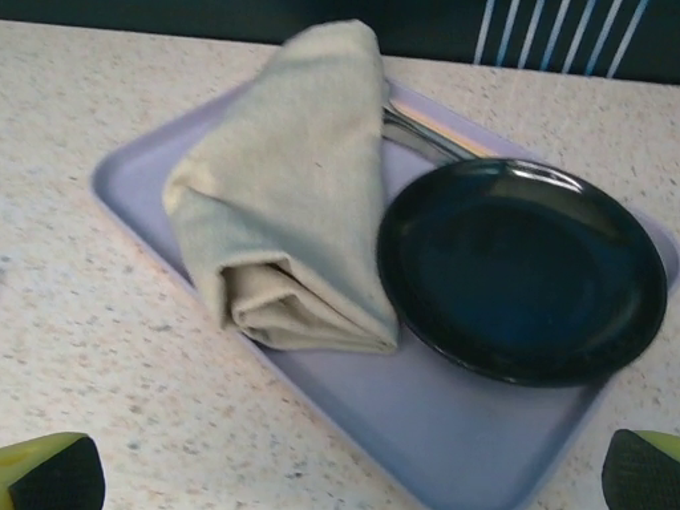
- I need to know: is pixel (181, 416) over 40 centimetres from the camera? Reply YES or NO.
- NO
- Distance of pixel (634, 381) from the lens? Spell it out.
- Twenty-five centimetres
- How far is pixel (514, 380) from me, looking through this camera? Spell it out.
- Twenty-three centimetres
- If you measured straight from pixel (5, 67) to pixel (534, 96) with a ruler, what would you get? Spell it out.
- Forty-two centimetres
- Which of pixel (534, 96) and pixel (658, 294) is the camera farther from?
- Pixel (534, 96)
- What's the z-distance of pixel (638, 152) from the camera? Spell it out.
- Thirty-seven centimetres
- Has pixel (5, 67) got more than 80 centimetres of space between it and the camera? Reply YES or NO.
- NO
